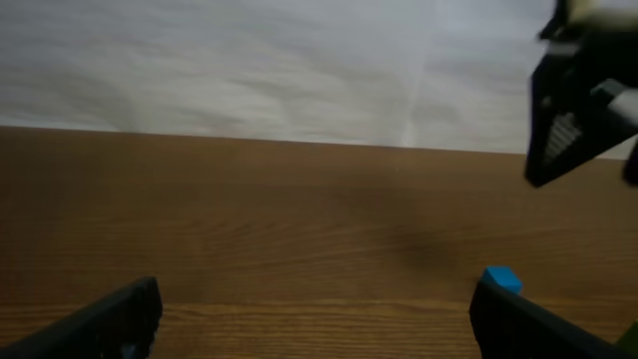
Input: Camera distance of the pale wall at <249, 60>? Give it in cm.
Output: roughly 55.4 centimetres
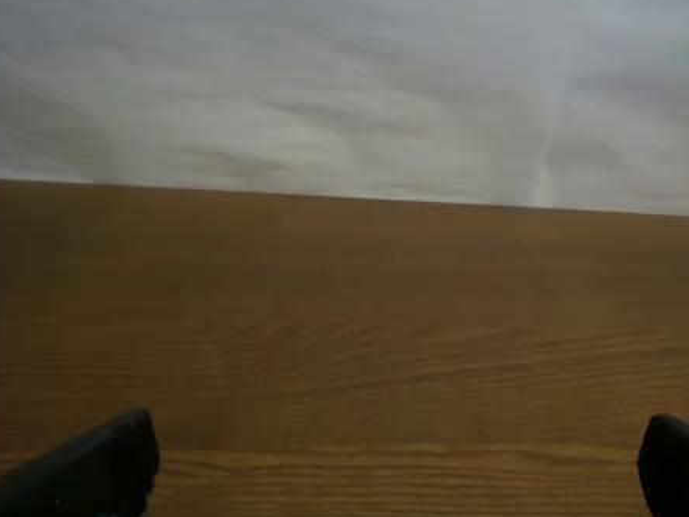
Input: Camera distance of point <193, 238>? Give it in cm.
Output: roughly 52.4 centimetres
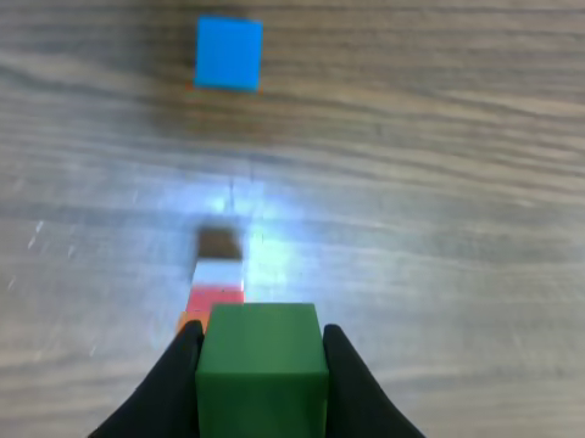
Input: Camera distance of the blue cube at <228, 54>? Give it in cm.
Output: roughly 16.2 centimetres
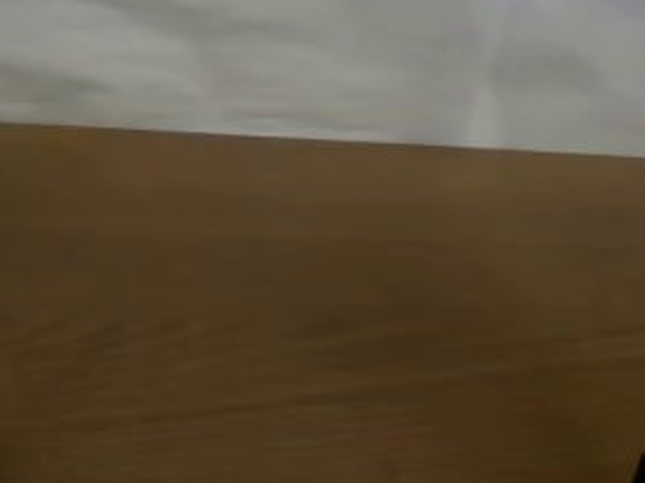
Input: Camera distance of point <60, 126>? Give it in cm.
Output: roughly 59.6 centimetres
